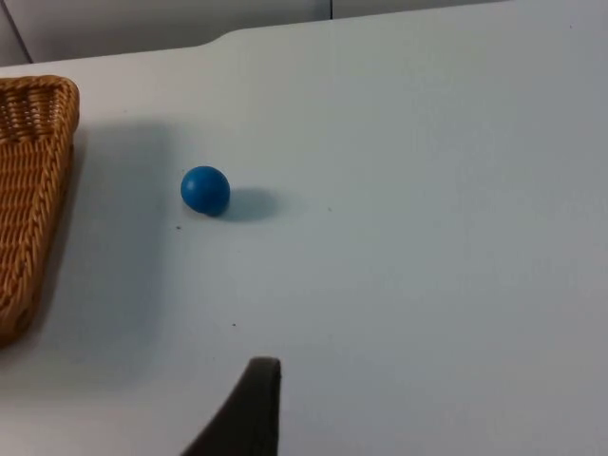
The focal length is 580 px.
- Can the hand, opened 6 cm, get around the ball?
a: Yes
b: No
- a: Yes
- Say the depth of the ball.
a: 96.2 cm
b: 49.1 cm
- b: 49.1 cm
